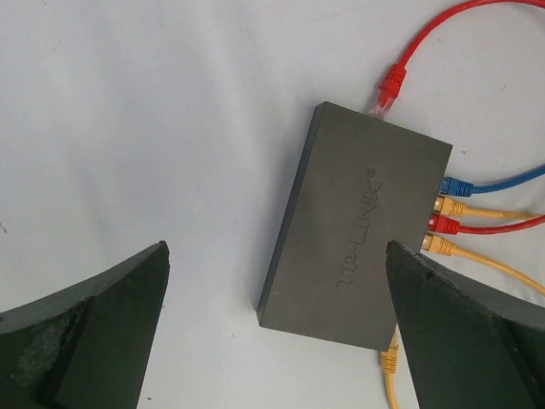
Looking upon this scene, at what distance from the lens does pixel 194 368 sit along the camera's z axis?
0.271m

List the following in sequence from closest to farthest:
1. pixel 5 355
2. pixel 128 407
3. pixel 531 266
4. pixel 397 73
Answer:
pixel 5 355 < pixel 128 407 < pixel 397 73 < pixel 531 266

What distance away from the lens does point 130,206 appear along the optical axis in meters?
0.251

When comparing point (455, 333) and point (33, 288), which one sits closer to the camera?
point (455, 333)

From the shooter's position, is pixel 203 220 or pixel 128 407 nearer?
pixel 128 407

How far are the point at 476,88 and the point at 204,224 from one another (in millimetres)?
228

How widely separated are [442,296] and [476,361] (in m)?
0.020

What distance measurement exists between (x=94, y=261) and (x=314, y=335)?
0.518ft

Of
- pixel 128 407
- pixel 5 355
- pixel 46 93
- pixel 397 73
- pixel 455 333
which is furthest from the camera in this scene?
pixel 397 73

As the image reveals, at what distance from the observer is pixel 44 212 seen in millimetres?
243

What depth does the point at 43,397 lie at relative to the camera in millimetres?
72

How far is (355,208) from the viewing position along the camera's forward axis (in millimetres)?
251

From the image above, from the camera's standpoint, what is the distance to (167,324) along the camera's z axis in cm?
26.4

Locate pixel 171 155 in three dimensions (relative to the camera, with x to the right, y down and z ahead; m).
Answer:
(-0.068, -0.033, 0.252)

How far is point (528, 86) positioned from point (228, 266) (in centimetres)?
27.0

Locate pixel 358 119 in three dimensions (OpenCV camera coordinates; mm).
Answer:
(56, -55, 243)

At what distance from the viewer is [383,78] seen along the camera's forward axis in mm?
268

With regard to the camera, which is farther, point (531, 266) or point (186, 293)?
point (531, 266)

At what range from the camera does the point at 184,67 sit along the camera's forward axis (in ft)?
0.807

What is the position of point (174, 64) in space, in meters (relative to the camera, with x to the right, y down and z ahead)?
(-0.064, -0.091, 0.245)

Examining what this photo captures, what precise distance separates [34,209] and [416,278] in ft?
0.775

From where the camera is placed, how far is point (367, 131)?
9.65 inches

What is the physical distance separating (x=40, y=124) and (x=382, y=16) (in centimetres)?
24.0
